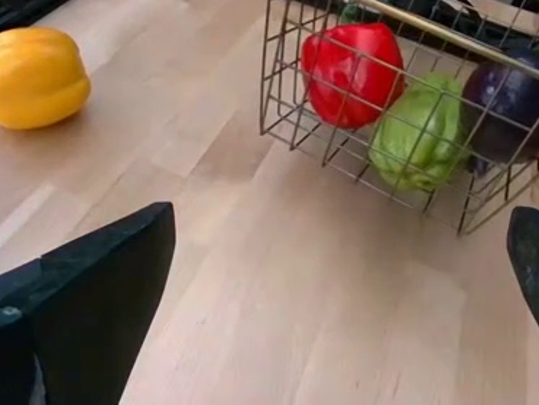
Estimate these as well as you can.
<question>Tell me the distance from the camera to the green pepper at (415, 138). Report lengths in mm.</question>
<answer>336 mm</answer>
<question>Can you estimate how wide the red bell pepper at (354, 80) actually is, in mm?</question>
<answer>72 mm</answer>
